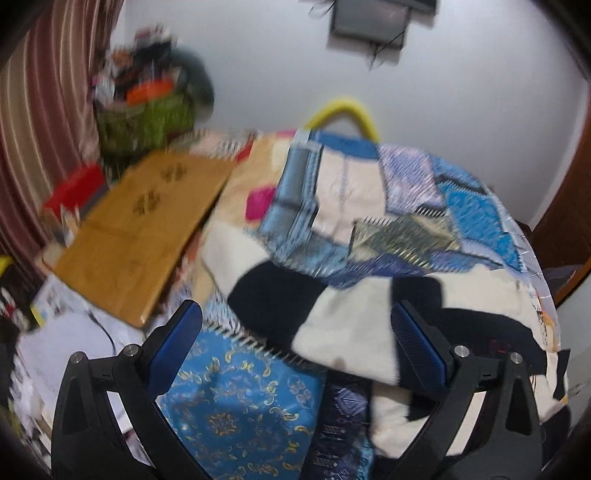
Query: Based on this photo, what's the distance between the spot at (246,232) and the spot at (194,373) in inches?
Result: 9 inches
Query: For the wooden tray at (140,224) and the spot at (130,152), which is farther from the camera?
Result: the spot at (130,152)
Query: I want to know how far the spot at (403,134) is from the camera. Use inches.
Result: 48 inches
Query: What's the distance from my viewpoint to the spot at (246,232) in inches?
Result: 14 inches
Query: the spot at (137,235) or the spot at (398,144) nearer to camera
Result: the spot at (137,235)
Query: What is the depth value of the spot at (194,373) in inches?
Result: 8 inches
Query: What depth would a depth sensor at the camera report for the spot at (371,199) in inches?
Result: 20 inches
